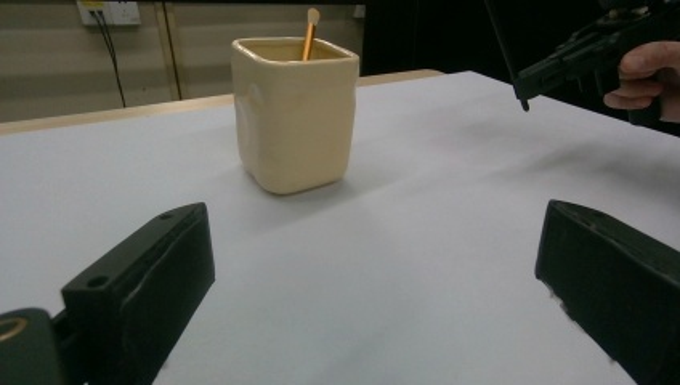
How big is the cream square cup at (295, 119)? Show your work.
Real size ≈ 13.4 cm
Opposite edges: (295, 39), (295, 191)
Size in pixels = 191 − 39 = 152 px
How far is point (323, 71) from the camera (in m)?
0.244
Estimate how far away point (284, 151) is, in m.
0.263
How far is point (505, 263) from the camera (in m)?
0.248
